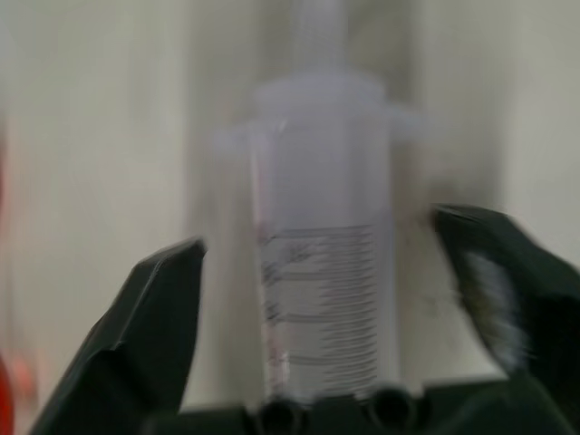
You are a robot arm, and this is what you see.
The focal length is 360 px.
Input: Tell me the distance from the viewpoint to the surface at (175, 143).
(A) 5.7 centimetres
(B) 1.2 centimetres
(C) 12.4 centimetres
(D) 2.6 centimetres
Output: C
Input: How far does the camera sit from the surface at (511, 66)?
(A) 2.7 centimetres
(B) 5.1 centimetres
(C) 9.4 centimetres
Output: C
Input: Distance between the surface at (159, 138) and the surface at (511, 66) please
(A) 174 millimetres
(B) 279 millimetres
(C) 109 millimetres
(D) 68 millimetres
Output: C
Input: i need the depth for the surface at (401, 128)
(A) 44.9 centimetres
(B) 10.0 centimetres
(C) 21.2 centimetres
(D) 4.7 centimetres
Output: B
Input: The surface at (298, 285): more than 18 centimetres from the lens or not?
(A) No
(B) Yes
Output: A
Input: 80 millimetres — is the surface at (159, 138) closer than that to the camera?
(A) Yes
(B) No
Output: B
